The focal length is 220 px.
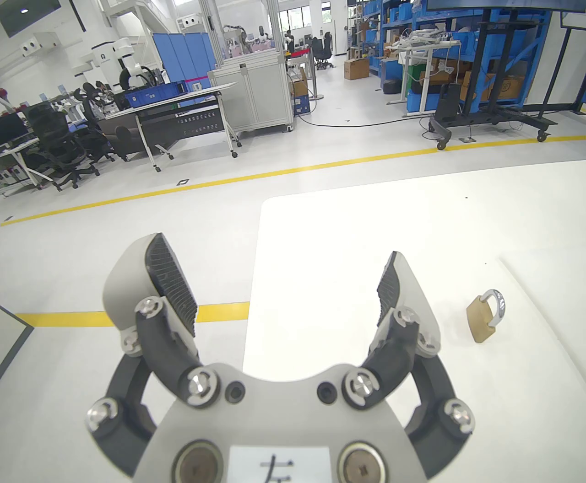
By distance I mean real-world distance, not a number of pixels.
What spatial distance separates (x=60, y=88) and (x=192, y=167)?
3.562 m

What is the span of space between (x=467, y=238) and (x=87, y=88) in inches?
189.99

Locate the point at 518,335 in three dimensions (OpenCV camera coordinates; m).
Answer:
(0.272, 0.111, 0.234)

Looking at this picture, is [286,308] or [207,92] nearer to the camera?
[286,308]

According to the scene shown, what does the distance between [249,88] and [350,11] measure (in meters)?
5.112

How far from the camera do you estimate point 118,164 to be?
3.462 m

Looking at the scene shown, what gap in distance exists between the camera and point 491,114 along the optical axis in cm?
209.4

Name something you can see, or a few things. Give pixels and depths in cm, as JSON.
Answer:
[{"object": "padlock", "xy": [483, 317], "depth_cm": 23.2}]

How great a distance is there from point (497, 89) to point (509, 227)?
2.800m

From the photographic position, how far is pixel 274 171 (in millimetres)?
2278

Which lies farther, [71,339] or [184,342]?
[71,339]

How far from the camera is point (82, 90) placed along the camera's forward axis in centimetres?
322.2

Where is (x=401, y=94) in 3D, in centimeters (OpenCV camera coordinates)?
(178.7, -227.1, 326.0)

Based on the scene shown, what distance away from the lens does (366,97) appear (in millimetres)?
3659

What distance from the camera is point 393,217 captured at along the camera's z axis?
0.406 meters

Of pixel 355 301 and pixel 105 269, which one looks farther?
pixel 105 269

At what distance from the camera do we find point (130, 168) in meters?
3.191

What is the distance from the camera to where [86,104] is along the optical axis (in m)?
3.174
